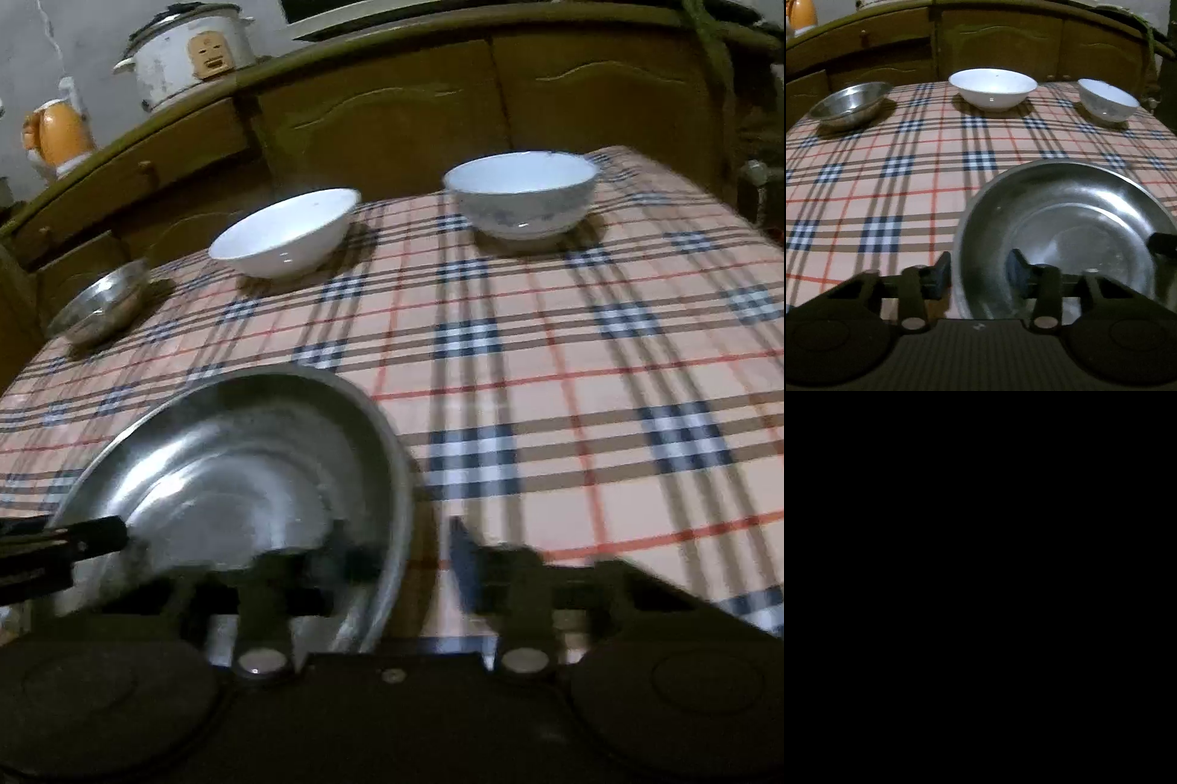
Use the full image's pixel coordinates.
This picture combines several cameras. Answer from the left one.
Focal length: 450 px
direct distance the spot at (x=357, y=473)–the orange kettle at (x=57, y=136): 45.6 in
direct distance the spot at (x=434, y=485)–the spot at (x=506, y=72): 24.6 in
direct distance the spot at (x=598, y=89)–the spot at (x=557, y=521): 25.9 in
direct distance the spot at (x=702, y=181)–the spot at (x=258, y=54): 41.8 in
